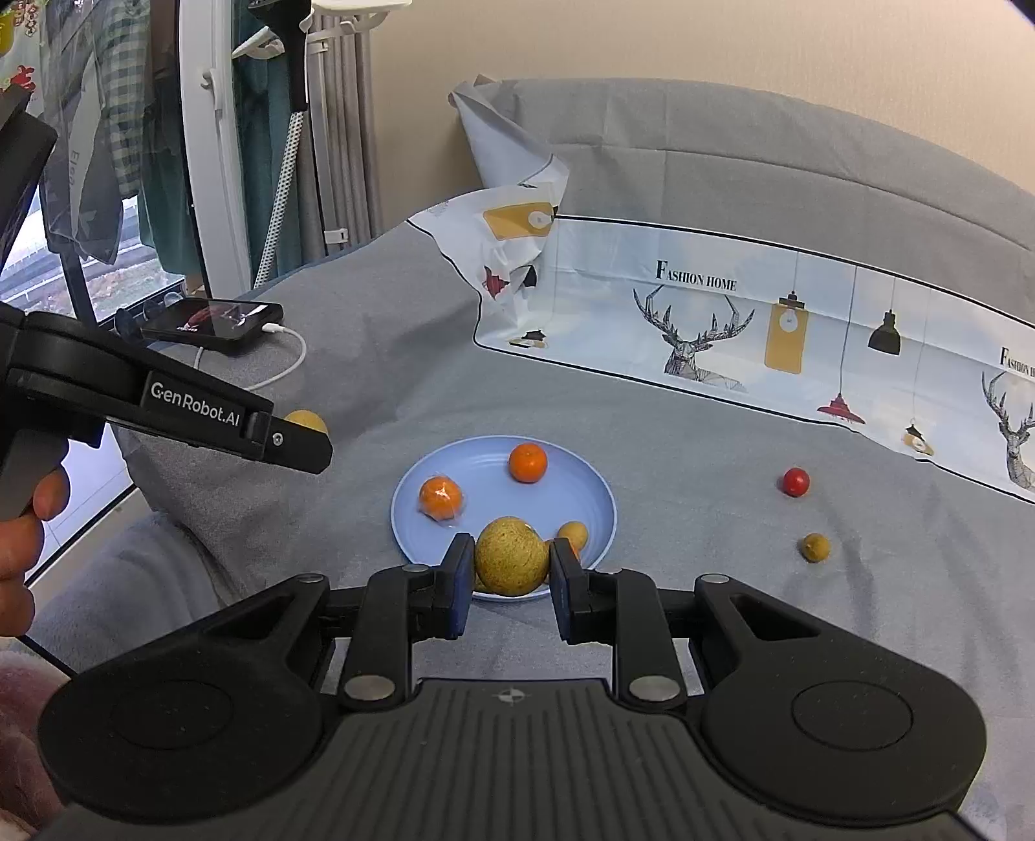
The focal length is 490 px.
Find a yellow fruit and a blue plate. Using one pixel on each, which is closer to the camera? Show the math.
Yellow fruit: pixel (512, 559), depth ~ 12.9 cm
Blue plate: pixel (573, 491), depth ~ 45.9 cm
Compare the depths: 12.9 < 45.9
Closer: yellow fruit
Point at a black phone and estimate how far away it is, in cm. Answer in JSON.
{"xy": [213, 325], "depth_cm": 38.4}
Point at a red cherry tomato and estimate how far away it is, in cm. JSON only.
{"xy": [795, 480], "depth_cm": 45.3}
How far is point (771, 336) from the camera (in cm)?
65.2
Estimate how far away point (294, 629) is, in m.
0.070
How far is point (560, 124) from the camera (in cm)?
66.6
